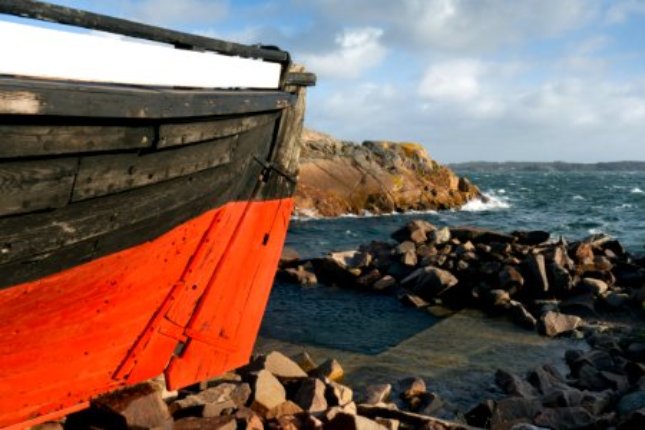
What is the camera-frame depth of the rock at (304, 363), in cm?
733.6
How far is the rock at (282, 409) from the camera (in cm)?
556.1
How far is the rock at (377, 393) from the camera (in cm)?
669.5
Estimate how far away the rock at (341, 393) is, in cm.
606.2
